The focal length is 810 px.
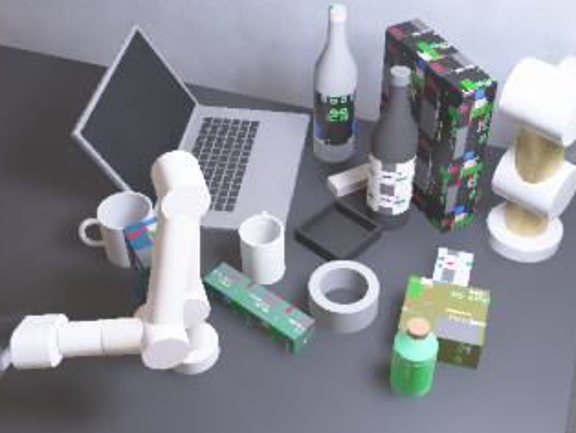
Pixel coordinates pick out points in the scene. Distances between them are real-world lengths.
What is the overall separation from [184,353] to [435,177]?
54.8 cm

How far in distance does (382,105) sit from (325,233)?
250mm

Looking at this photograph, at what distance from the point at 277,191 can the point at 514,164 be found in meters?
0.422

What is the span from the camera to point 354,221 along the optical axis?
4.645ft

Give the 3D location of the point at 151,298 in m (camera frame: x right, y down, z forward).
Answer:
(-0.170, 0.102, 1.017)

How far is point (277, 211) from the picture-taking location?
142.8 cm

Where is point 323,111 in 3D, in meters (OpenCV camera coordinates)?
(0.065, -0.190, 1.467)

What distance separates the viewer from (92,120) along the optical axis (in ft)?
4.447

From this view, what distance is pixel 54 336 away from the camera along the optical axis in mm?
1018

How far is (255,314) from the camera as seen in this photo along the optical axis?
4.032ft

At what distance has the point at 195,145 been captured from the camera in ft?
5.133

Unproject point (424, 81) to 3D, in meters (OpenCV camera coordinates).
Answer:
(0.216, -0.213, 1.283)

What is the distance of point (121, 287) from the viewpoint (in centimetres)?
132.3

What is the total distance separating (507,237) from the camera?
134.0cm

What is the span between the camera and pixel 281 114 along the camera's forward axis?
1.633 metres
